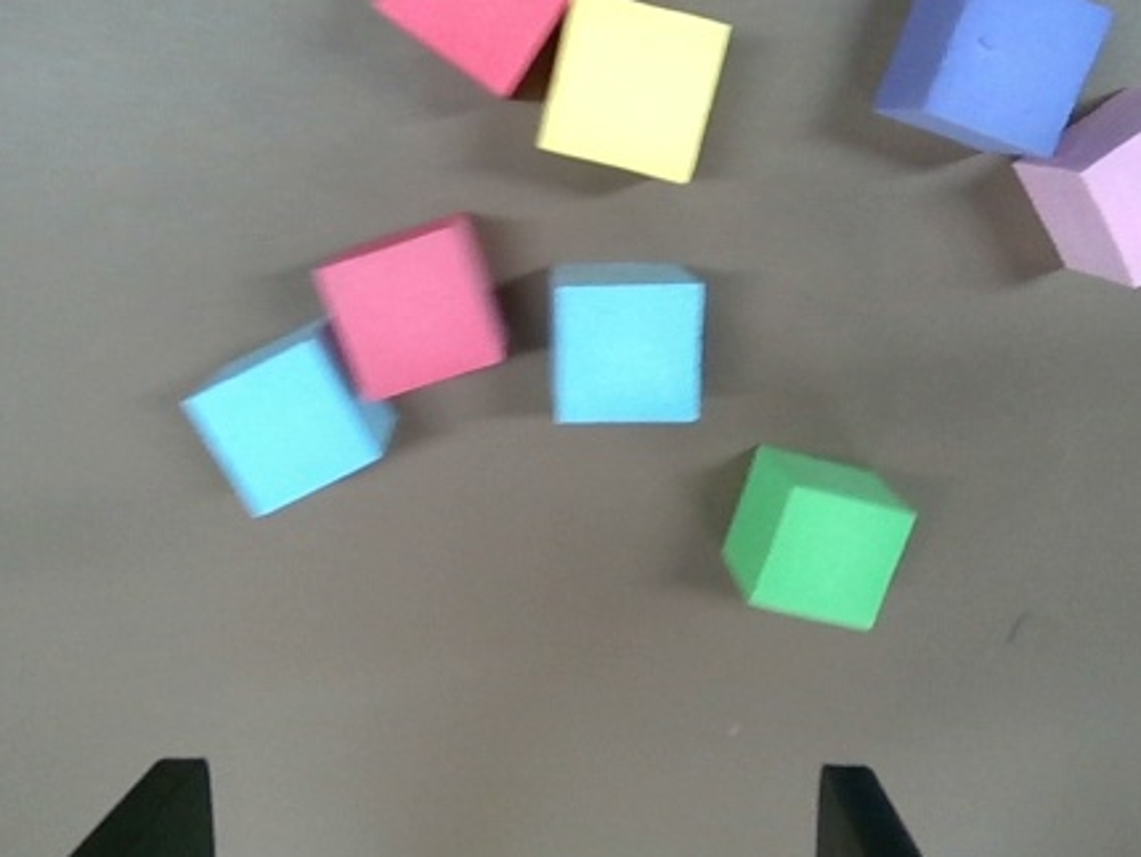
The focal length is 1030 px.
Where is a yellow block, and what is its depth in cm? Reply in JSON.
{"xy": [638, 65], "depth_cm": 40.3}
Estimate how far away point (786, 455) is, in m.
0.513
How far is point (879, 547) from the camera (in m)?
0.470
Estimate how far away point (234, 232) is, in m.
0.469
